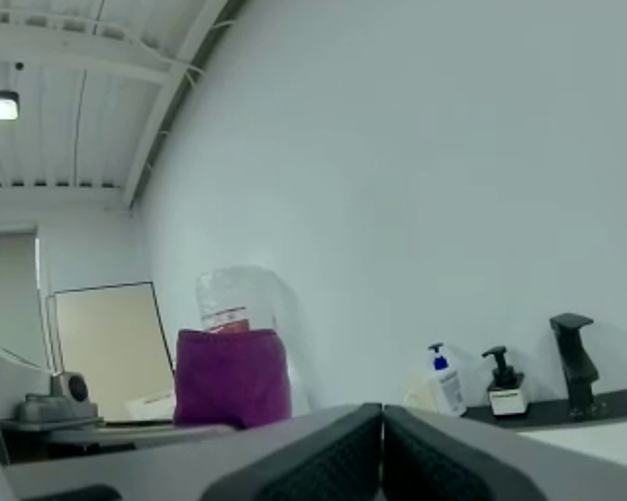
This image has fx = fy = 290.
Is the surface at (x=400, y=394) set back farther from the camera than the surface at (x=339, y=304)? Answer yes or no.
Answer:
No.
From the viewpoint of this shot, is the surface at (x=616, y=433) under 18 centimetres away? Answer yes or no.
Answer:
No.
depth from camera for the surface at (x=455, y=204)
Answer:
Roughly 60.4 centimetres.
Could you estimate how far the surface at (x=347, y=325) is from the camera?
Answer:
Roughly 87.0 centimetres.
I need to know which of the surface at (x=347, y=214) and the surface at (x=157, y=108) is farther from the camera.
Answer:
The surface at (x=157, y=108).
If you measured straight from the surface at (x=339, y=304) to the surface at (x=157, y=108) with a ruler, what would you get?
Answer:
Roughly 197.2 centimetres.
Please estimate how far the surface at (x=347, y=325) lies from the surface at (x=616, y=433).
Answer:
Roughly 71.0 centimetres.
